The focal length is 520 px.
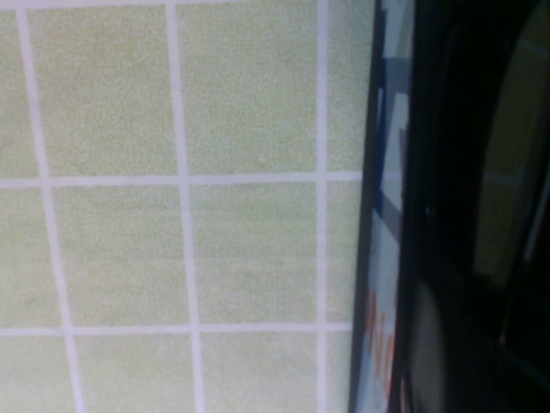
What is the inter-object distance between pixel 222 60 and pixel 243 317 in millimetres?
77

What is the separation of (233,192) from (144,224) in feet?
0.09

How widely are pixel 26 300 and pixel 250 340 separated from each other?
70 mm

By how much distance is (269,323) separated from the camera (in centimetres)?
16.3

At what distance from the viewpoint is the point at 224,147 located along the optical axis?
0.483ft

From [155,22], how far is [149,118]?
0.082 feet

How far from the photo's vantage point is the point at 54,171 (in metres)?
0.15

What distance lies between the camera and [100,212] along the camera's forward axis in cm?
15.3

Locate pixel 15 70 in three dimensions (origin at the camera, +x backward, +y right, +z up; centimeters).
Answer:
(-14.3, -7.0, 4.0)

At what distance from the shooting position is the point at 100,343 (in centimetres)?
16.5

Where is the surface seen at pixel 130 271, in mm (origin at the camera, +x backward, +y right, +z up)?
(-158, -43, -16)

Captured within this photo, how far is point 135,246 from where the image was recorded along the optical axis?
0.16m

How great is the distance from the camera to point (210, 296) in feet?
0.53

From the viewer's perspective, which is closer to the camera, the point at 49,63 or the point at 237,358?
the point at 49,63

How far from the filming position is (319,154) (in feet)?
0.48

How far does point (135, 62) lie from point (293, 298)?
82 millimetres

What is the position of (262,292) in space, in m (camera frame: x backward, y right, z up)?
(-0.160, -0.003, -0.023)

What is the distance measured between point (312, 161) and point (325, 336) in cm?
5.6

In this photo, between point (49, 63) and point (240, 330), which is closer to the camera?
point (49, 63)

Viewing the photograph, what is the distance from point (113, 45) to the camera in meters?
0.14
